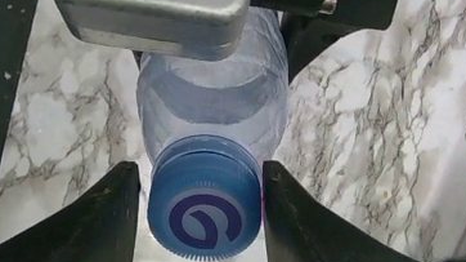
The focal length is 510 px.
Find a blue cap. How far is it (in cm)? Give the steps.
Location: (206, 187)
Edges: (205, 136), (205, 260)
Span in pixels = 260 - 136 = 124 px
Actual span ≈ 3.4 cm
Distance from the camera = focal length × actual span / span in pixels = 510 × 3.4 / 124 = 14.0 cm
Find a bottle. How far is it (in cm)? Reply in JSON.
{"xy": [237, 96], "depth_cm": 17.4}
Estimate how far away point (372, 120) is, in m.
0.431
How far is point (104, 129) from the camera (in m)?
0.402
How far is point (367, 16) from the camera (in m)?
0.159
